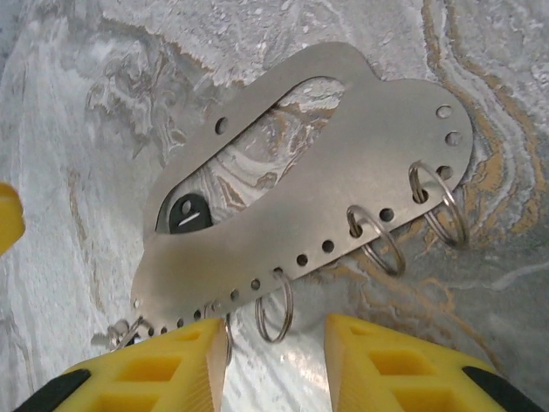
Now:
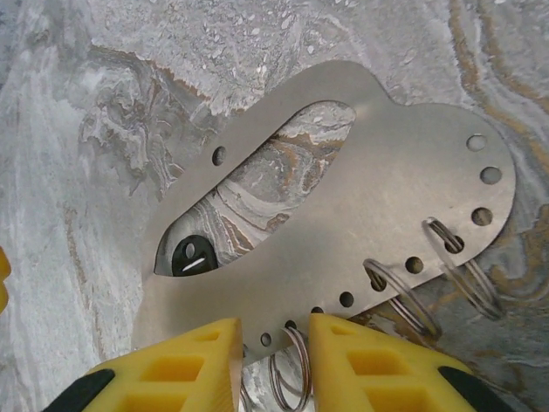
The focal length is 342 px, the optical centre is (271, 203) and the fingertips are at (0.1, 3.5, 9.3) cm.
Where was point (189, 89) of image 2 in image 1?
[195, 62]
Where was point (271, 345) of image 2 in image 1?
[260, 289]
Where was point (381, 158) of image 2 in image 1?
[364, 125]
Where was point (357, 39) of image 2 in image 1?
[345, 22]
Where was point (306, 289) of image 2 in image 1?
[293, 239]
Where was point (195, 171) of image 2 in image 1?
[199, 139]
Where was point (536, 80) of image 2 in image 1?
[484, 61]
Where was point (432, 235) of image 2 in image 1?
[404, 188]
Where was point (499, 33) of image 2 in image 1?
[460, 21]
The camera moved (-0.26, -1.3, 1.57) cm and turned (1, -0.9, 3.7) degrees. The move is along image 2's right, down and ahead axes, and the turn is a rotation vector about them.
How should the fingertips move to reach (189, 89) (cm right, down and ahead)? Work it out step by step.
Same point in image 1: (195, 62)
Lens distortion: small
Without the rotation = (195, 62) rotated by (-1, 0.9, -3.7) degrees = (192, 74)
Disparity in y = 74 - 89 = -15 px
Pixels from centre = 74 - 203 = -129 px
Depth = (focal length * move down - pixels from centre * move ahead) / disparity = (342 * (-1.3) - (-129) * 1.57) / (-15) = (-444.6 - (-202.53)) / (-15) = -242.07 / (-15) = 16.1 cm
Right of the camera = (x - centre x) * depth / focal length = (189 - 271) * 16.1 / 342 = -3.9 cm
Down from the camera = (y - centre y) * depth / focal length = (89 - 203) * 16.1 / 342 = -5.4 cm
Offset = (right, down, depth) - fingertips = (-3.9, -5.4, 16.1) - (0.1, 3.5, 9.3) = (-4.0, -8.9, 6.8) cm
If I closed now, would that point be between the fingertips? no
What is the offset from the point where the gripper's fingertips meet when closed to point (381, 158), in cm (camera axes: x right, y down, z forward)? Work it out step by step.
Same point in image 1: (364, 125)
Lens distortion: small
Without the rotation = (364, 125) rotated by (-1, 0.9, -3.7) degrees = (364, 125)
Disparity in y = 125 - 158 = -33 px
Pixels from centre = 125 - 203 = -78 px
Depth = (focal length * move down - pixels from centre * move ahead) / disparity = (342 * (-1.3) - (-78) * 1.57) / (-33) = (-444.6 - (-122.46)) / (-33) = -322.14 / (-33) = 9.8 cm
Right of the camera = (x - centre x) * depth / focal length = (381 - 271) * 9.8 / 342 = 3.2 cm
Down from the camera = (y - centre y) * depth / focal length = (158 - 203) * 9.8 / 342 = -1.3 cm
Offset = (right, down, depth) - fingertips = (3.2, -1.3, 9.8) - (0.1, 3.5, 9.3) = (3.1, -4.8, 0.5) cm
If I closed now, would that point be between the fingertips? no
